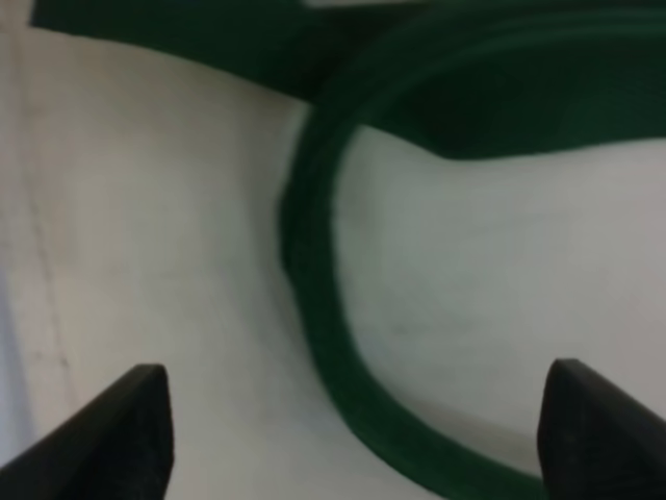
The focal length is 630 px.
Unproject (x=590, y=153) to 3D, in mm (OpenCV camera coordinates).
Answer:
(66, -27, 170)

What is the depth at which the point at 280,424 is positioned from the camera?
0.19m

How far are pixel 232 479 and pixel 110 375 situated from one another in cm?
4.9

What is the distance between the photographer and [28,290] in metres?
0.17

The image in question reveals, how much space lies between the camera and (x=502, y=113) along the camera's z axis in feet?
0.52

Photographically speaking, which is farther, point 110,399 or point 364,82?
point 364,82

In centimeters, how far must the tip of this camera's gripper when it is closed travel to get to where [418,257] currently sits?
6.2

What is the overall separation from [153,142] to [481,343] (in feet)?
0.34

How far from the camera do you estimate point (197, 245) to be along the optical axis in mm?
168

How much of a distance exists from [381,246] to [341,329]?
2.7cm

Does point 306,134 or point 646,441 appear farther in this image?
point 306,134

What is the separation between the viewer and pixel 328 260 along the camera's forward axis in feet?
0.57

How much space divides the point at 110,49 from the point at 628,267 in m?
0.15

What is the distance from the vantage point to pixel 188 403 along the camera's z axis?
0.19 meters

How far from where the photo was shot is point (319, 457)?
192 millimetres

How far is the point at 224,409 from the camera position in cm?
18.8

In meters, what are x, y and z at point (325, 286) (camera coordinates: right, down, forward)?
(-0.004, 0.009, 0.176)

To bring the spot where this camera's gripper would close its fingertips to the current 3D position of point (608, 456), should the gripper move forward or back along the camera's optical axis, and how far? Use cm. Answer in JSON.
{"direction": "back", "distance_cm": 2.6}

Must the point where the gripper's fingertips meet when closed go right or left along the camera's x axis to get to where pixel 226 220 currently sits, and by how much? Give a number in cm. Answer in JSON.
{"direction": "left", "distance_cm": 3.3}

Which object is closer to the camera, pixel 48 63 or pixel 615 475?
pixel 615 475

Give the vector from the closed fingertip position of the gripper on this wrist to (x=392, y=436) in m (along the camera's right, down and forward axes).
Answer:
(0.012, 0.023, 0.061)

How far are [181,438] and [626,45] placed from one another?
16.0 cm

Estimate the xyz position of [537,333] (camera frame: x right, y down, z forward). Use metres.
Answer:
(0.058, 0.023, 0.186)

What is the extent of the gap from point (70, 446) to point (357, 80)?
0.337 feet

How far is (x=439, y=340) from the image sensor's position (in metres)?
0.18
